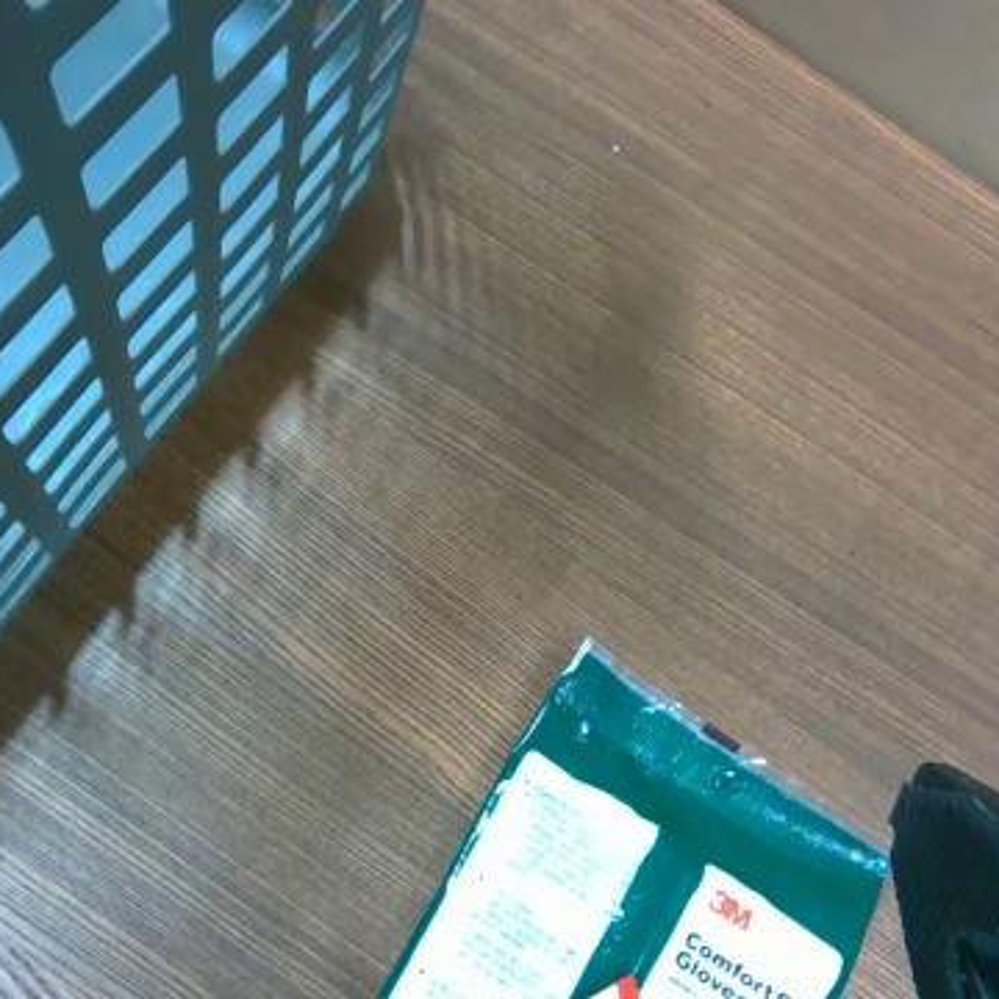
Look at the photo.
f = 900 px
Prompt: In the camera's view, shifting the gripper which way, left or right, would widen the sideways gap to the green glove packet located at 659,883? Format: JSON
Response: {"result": "left"}

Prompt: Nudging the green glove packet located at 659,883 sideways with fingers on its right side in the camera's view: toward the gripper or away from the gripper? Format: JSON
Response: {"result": "toward the gripper"}

